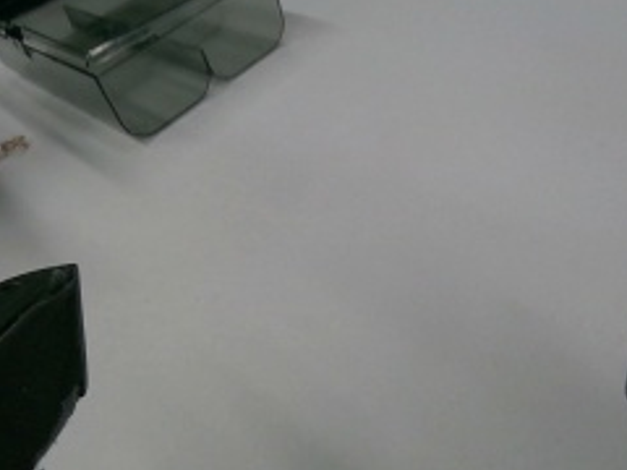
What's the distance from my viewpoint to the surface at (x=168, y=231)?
25.1 cm
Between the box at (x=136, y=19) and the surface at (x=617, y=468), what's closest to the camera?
The surface at (x=617, y=468)
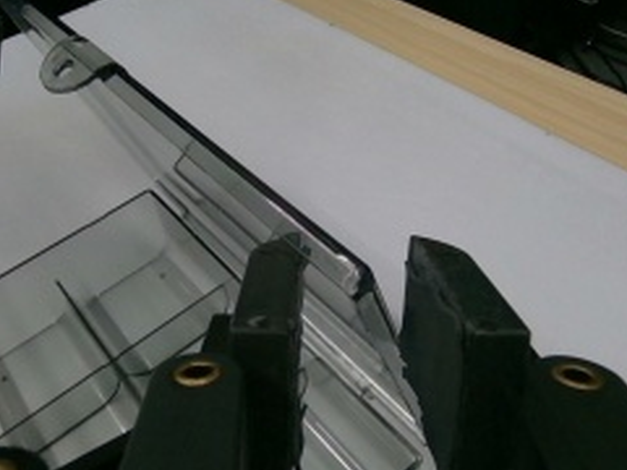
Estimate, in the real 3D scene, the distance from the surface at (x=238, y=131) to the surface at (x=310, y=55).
9.9 cm
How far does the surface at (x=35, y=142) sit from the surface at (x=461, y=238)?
29.4 cm
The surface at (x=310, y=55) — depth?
43.6 cm
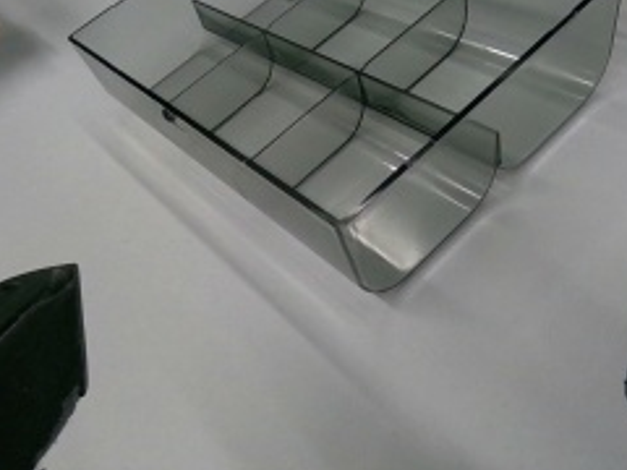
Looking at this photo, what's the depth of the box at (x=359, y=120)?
22.3 cm
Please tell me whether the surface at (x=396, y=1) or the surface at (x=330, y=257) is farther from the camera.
The surface at (x=396, y=1)
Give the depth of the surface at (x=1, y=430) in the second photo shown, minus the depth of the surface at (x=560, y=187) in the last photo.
6.5 cm
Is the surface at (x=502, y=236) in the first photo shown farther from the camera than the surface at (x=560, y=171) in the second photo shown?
No
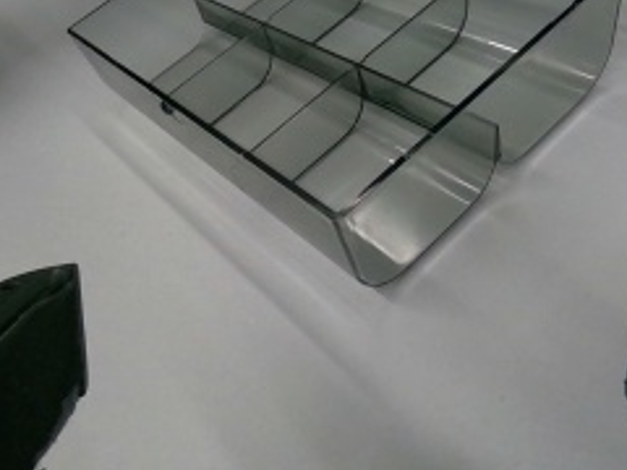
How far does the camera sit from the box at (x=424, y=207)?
16.6 cm
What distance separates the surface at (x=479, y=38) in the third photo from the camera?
23.4 cm
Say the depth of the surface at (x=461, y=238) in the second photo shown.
30.6 cm
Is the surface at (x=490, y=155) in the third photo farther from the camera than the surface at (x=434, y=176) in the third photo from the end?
No
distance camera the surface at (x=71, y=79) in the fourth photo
31.3 cm
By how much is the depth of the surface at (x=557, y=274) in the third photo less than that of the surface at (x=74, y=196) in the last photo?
8.2 cm
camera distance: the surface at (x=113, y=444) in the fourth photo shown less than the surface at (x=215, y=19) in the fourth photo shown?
Yes
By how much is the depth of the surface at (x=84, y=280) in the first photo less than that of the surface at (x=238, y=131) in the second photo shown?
13.9 cm
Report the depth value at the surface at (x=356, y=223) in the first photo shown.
22.8 cm
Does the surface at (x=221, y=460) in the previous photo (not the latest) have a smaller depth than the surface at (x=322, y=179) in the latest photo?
Yes
